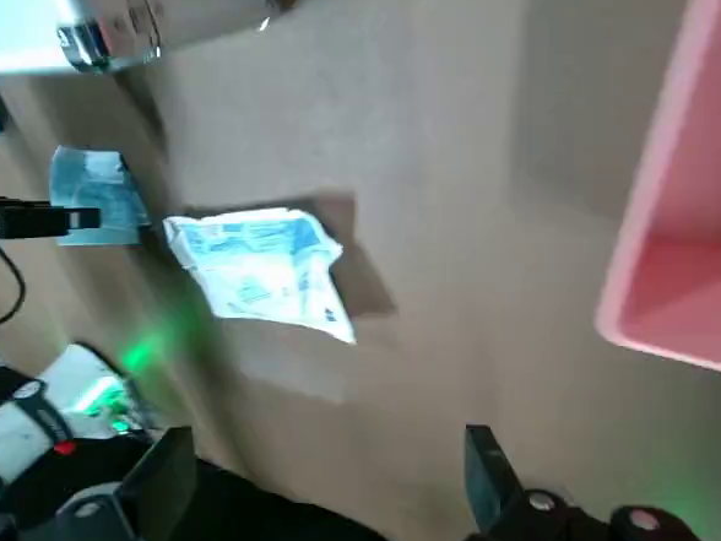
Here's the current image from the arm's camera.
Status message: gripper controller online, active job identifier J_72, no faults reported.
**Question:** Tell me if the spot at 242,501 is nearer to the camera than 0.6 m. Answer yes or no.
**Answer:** No

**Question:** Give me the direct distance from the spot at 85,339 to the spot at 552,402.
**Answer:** Approx. 0.833 m

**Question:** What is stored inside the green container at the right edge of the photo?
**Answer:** The container is pink, not green.

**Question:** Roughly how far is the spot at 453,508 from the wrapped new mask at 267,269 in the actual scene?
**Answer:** Approx. 0.390 m

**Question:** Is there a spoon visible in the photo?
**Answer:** No, none is visible.

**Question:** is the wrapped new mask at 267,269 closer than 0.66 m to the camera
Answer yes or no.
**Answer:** Yes

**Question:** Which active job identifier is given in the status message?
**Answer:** The active job identifier is J_72.

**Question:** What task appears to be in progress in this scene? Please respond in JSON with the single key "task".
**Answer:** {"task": "sorting or picking up packaged items from a surface"}

